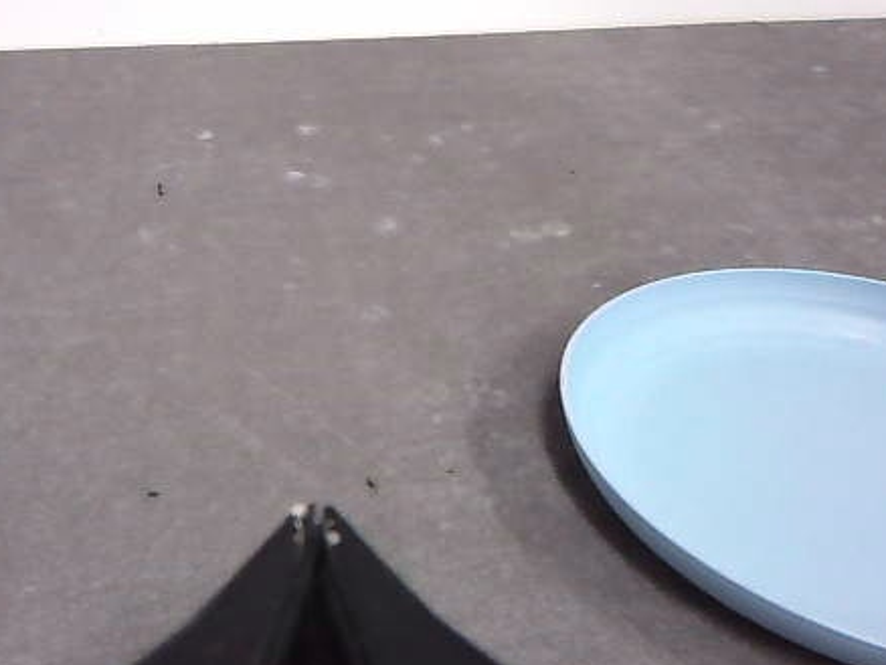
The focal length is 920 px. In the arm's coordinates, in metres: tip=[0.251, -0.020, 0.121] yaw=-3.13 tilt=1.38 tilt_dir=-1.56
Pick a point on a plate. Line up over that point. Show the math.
Plate: at (775, 453)
Where the gripper would land: below the image
Gap right in the image ≈ 0.159 m
Gap up in the image ≈ 0.153 m
Image right, in the arm's axes = (cos(yaw), sin(yaw)) = (cos(-3.13), sin(-3.13)) = (-1.000, -0.012)
Image up, in the arm's axes = (-sin(yaw), cos(yaw)) = (0.012, -1.000)
Move = gap right × image right + gap up × image up = 0.159 × (-1.000, -0.012) + 0.153 × (0.012, -1.000) = (-0.157, -0.155) m
Target = tip + move = (0.251, -0.020) + (-0.157, -0.155) = (0.094, -0.175) m
Distance to move = √((-0.157)² + (-0.155)²) = 0.221 m
Lined up before the move (within 0.02 m)? 0.221 ≥ 0.02, so no
